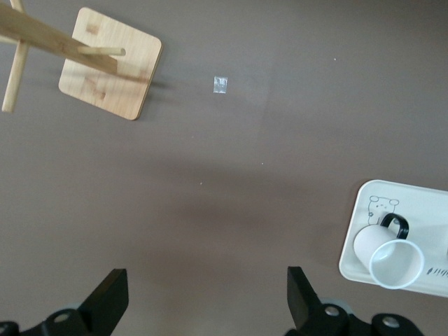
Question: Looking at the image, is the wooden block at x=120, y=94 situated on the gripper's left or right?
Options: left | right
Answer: left

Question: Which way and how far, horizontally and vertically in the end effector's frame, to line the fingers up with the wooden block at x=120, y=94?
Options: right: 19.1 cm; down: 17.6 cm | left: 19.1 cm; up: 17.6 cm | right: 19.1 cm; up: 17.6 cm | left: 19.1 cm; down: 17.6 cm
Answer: left: 19.1 cm; up: 17.6 cm

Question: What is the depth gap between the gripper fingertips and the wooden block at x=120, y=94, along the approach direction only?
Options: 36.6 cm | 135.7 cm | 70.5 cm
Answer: 36.6 cm

